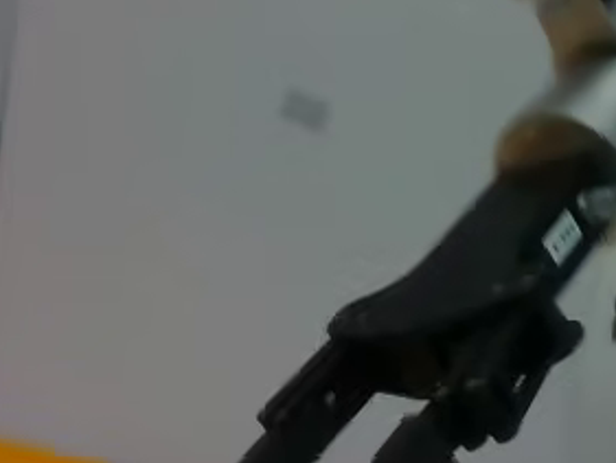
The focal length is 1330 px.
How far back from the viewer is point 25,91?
0.899 metres

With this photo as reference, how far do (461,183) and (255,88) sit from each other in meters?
0.148

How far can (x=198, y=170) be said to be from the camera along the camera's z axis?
880 millimetres

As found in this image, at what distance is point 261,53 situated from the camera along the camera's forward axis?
0.864 metres

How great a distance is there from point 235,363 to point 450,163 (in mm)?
193

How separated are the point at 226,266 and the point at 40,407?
6.27 inches

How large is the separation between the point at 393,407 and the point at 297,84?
0.713ft

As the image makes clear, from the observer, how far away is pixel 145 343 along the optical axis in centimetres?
89.8

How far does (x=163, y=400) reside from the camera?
0.898m

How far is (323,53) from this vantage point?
856 mm

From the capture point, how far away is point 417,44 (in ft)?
2.764

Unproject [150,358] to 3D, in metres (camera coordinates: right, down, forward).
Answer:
(-0.104, 0.083, 0.898)

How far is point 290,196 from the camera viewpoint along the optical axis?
34.20 inches

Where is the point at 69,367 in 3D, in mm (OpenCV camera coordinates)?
(-158, 90, 910)

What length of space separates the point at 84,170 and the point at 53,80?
0.207 ft

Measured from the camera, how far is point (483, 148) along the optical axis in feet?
2.754

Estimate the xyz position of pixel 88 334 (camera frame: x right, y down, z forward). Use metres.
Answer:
(-0.145, 0.068, 0.905)

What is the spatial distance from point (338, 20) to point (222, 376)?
0.245 metres
